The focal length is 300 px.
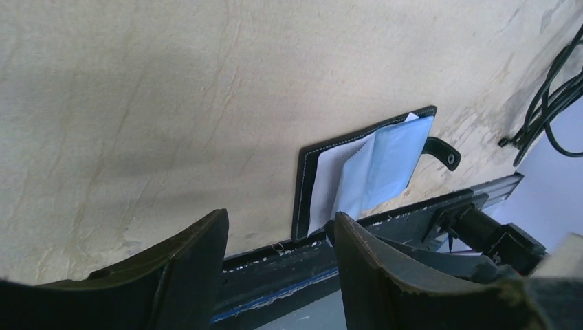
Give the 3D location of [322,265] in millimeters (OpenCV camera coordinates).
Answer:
(30, 110, 334)

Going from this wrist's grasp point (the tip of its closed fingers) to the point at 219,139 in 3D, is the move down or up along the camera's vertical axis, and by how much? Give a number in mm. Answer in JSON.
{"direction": "up", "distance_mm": 40}

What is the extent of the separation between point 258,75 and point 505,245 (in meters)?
0.474

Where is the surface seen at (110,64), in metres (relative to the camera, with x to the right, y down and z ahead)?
(-0.075, -0.042, 0.119)

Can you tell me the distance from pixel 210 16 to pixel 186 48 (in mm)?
18

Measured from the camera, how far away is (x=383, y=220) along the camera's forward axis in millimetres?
367

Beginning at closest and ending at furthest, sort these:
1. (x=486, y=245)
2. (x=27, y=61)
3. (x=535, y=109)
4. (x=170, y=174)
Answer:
(x=27, y=61), (x=170, y=174), (x=535, y=109), (x=486, y=245)

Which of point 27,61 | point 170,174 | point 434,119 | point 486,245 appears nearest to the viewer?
point 27,61

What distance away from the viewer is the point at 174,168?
0.162m

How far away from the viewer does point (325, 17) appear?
16.3 cm

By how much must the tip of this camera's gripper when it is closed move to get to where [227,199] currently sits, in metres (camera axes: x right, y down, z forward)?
(-0.038, -0.003, 0.051)

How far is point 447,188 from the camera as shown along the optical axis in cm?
44.9

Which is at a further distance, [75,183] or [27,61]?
[75,183]

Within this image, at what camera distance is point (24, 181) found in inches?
4.89

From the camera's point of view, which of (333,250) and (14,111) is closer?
(14,111)

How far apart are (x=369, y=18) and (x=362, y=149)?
0.326 ft

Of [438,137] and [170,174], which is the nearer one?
[170,174]

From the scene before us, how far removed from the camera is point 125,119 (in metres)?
0.133

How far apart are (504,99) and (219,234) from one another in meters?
0.414

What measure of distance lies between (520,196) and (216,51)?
817 mm

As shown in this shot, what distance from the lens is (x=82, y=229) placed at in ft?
0.496

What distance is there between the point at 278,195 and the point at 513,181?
26.86 inches

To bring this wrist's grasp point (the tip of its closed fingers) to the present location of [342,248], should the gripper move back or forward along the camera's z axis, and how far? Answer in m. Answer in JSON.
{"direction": "back", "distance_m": 0.029}

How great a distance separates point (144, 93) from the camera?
0.132 meters

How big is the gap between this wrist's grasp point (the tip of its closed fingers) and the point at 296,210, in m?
0.099

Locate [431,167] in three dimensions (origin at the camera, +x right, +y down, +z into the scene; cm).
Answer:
(16.9, 0.0, 36.7)

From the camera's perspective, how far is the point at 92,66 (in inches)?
4.55
